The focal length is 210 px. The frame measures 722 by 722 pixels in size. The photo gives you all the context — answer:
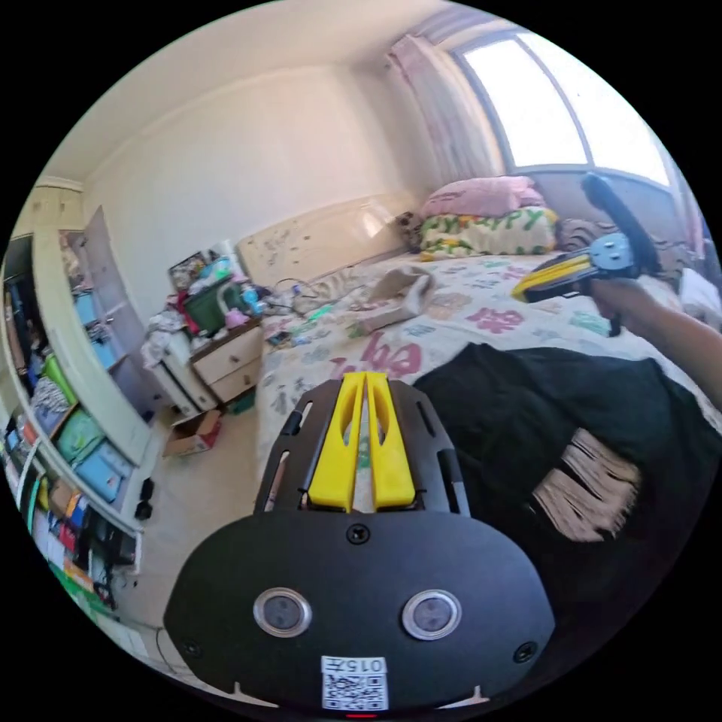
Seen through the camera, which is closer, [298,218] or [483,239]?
[483,239]

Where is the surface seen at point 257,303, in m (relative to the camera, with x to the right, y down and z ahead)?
(-0.786, -0.482, 1.421)

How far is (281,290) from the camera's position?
1.342m

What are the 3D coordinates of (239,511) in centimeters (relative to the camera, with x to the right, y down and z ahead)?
(-60.7, 70.1, 79.1)

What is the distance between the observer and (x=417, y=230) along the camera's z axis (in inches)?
67.53

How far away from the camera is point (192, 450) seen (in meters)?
1.224

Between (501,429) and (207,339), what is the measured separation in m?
1.809

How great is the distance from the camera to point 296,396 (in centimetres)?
53.1

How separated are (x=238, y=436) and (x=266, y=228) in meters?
1.729

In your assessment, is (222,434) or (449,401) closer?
(449,401)

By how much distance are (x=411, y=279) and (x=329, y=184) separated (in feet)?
5.635

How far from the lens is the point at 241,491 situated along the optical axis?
88.7cm

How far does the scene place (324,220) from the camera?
1.654m

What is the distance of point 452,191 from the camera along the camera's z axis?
1222 millimetres

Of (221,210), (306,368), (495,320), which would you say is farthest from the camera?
(221,210)

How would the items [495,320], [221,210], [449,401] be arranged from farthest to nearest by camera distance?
[221,210] > [495,320] > [449,401]

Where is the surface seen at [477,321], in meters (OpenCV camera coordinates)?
(0.312, -0.127, 0.520)

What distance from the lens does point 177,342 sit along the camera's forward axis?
1231 millimetres

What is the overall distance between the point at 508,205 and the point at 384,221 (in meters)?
1.220

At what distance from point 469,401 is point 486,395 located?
33 millimetres

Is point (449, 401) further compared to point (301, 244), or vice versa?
point (301, 244)

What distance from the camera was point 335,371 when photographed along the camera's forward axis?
1.844 feet

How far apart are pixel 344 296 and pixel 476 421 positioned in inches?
41.31
